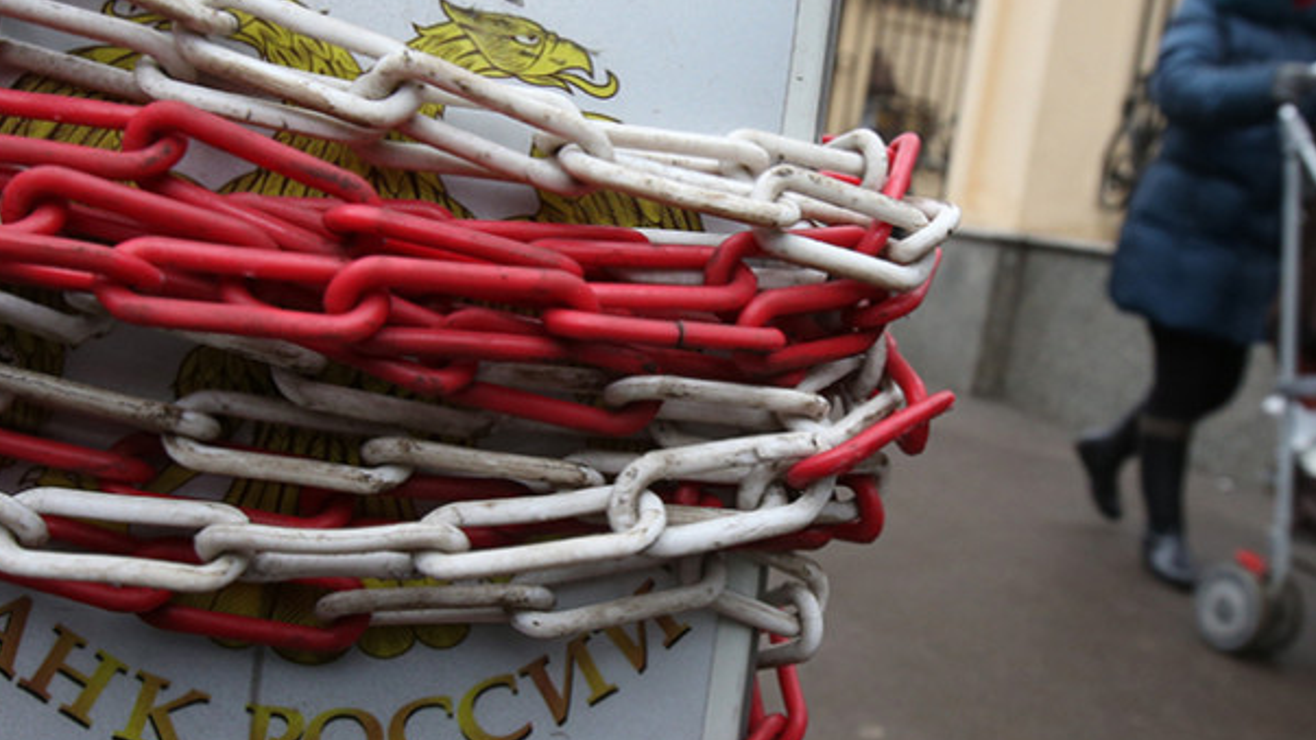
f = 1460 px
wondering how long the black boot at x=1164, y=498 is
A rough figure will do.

36 cm

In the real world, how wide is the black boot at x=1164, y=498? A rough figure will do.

9 cm

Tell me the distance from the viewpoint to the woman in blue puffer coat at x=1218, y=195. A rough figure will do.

297 cm

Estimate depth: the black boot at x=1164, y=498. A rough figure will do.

308 cm

